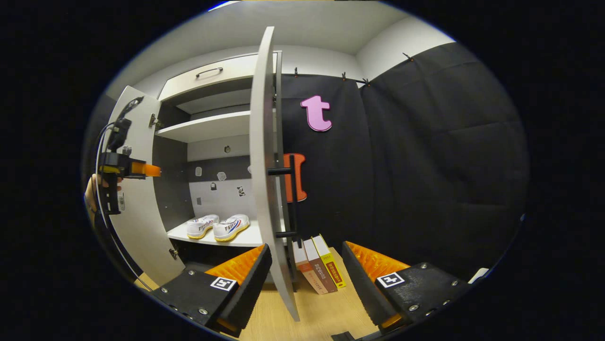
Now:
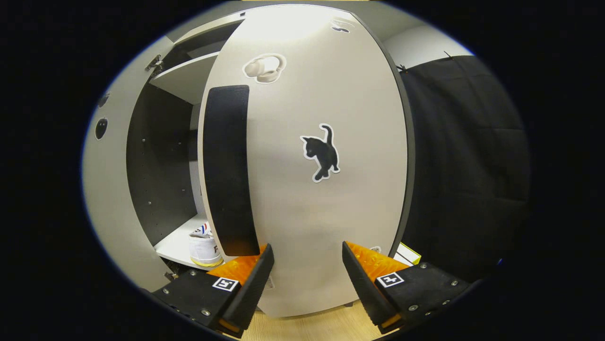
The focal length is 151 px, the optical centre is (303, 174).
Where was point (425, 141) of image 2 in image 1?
[381, 155]
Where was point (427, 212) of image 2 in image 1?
[387, 221]
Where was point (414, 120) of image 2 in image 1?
[371, 135]
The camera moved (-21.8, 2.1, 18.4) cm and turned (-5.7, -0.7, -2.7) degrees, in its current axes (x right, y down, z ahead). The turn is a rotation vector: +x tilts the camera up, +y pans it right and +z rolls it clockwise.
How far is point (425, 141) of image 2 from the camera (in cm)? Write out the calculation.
Match in image 1: (381, 155)
Lens distortion: too large to triangulate
Depth ≈ 68.2 cm
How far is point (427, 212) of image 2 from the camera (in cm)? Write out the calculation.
Match in image 1: (387, 221)
Lens distortion: too large to triangulate
Depth ≈ 64.9 cm
